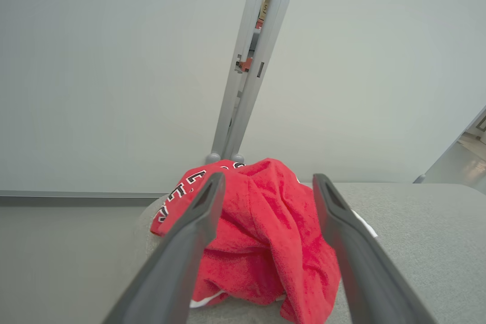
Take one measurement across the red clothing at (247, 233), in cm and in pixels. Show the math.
True size: about 12.3 cm
Edge pixels: (238, 297), (259, 161)
Apparent size = sqrt((259 - 238)^2 + (297 - 161)^2) = 138 px
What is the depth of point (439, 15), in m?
0.551
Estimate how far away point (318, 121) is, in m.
0.659
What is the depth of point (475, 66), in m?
0.705
